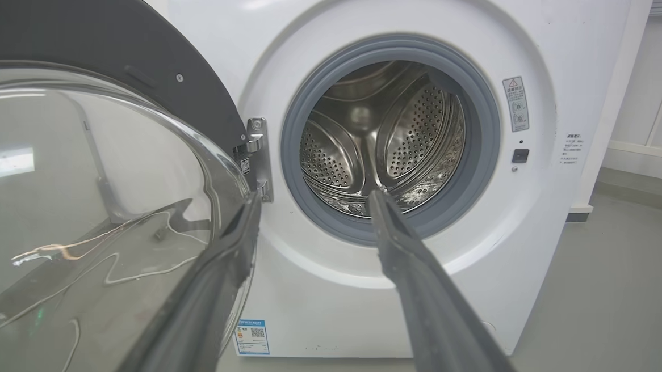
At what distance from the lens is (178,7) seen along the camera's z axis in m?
0.35

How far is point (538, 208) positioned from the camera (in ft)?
1.50

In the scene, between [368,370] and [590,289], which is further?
[590,289]

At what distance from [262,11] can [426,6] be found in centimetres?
21.6

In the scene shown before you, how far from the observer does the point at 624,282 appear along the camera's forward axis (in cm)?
82.7

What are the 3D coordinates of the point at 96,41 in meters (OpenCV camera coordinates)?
(-0.185, -0.115, 0.203)

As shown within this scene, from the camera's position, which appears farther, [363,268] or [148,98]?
[363,268]

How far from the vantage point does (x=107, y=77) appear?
0.21m

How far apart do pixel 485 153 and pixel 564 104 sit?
122 mm

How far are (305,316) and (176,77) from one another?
1.587ft

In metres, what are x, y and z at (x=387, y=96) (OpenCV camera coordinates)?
(0.159, -0.254, 0.782)

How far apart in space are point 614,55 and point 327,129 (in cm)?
59.1

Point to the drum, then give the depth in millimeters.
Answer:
(385, 144), 834 millimeters

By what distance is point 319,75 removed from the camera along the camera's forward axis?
0.40 meters

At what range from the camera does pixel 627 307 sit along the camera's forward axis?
745 mm

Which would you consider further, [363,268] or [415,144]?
[415,144]

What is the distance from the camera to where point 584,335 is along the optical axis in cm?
67.7

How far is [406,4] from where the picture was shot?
0.36 m
